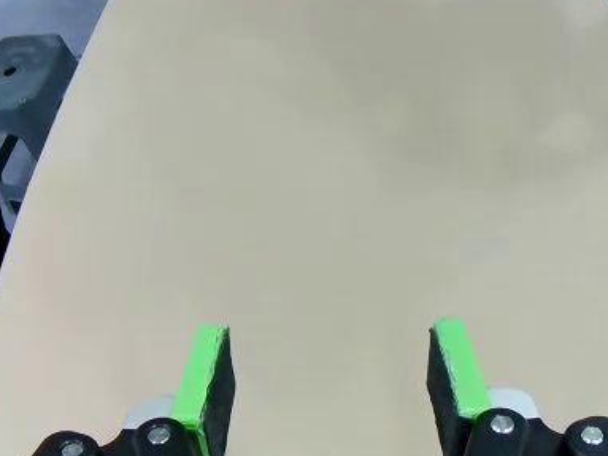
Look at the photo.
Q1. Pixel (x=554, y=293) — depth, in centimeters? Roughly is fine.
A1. 40 cm

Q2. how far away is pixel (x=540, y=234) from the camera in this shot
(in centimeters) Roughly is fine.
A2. 43 cm

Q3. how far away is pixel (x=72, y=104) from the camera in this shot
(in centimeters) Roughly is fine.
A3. 54 cm

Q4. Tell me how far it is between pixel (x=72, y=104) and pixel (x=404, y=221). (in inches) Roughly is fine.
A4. 14 in

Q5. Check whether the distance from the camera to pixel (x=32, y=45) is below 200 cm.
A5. Yes

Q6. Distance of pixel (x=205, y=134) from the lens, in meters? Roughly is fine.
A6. 0.50 m

